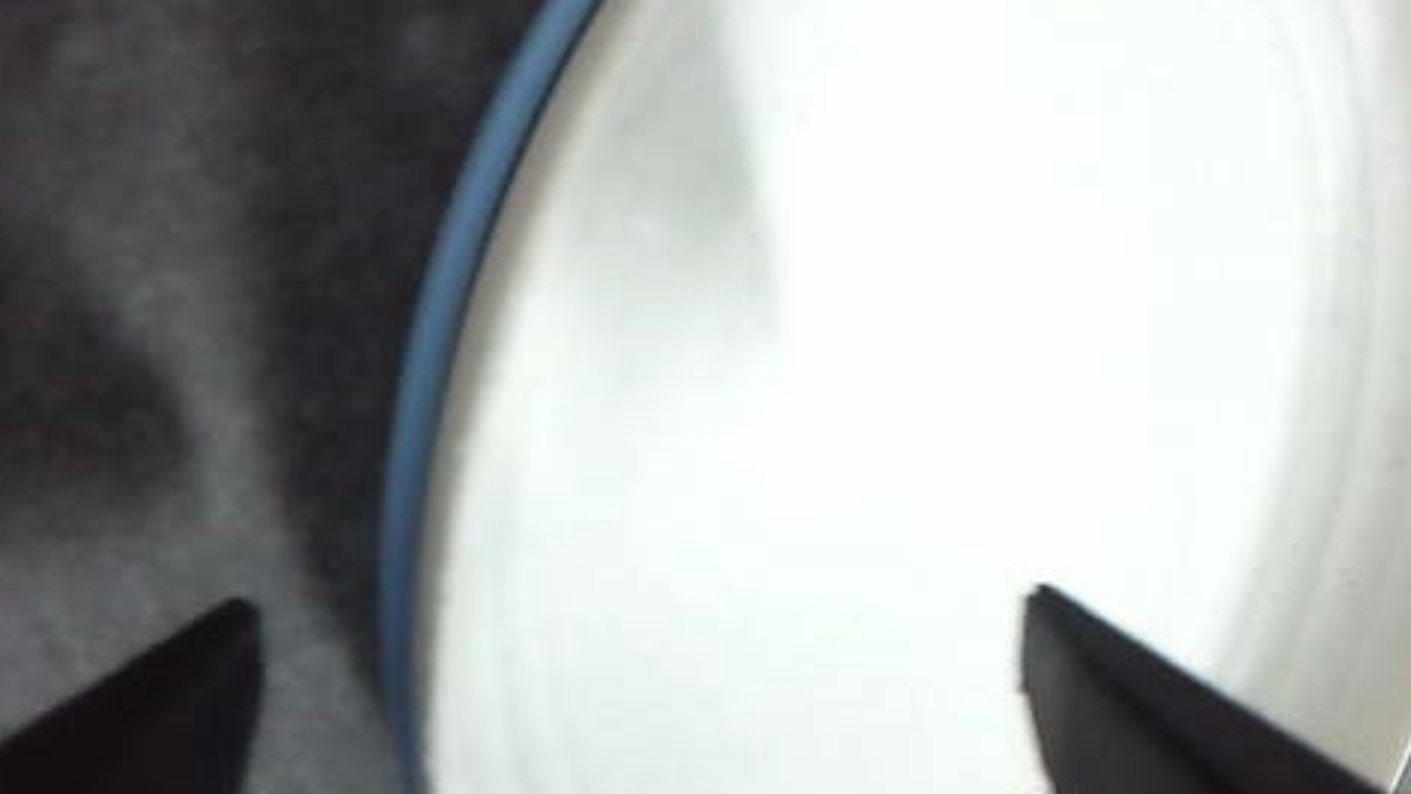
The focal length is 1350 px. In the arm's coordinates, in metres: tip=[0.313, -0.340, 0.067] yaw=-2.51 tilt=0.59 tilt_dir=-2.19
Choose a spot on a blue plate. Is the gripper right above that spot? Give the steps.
Blue plate: pixel (451, 335)
Going straight down, the gripper lands at: (522, 544)
Error right in the image ≈ -0.008 m
Error up in the image ≈ 0.025 m
Image right, in the arm's axes = (cos(yaw), sin(yaw)) = (cos(-2.51), sin(-2.51)) = (-0.807, -0.590)
Image up, in the arm's axes = (-sin(yaw), cos(yaw)) = (0.590, -0.807)
Move = error right × image right + error up × image up = -0.008 × (-0.807, -0.590) + 0.025 × (0.590, -0.807) = (0.021, -0.015) m
Goal = tip + move = (0.313, -0.340) + (0.021, -0.015) = (0.334, -0.355) m
Distance to move = √(0.021² + (-0.015)²) = 0.026 m
Lined up (within 0.02 m)? 0.026 ≥ 0.02, so no
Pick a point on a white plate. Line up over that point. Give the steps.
White plate: pixel (1012, 335)
Going straight down, the gripper lands at: (522, 544)
Error right in the image ≈ 0.077 m
Error up in the image ≈ 0.013 m
Image right, in the arm's axes = (cos(yaw), sin(yaw)) = (cos(-2.51), sin(-2.51)) = (-0.807, -0.590)
Image up, in the arm's axes = (-sin(yaw), cos(yaw)) = (0.590, -0.807)
Move = error right × image right + error up × image up = 0.077 × (-0.807, -0.590) + 0.013 × (0.590, -0.807) = (-0.054, -0.056) m
Goal = tip + move = (0.313, -0.340) + (-0.054, -0.056) = (0.259, -0.396) m
Distance to move = √((-0.054)² + (-0.056)²) = 0.078 m
Already lined up (within 0.02 m)? 0.078 ≥ 0.02, so no
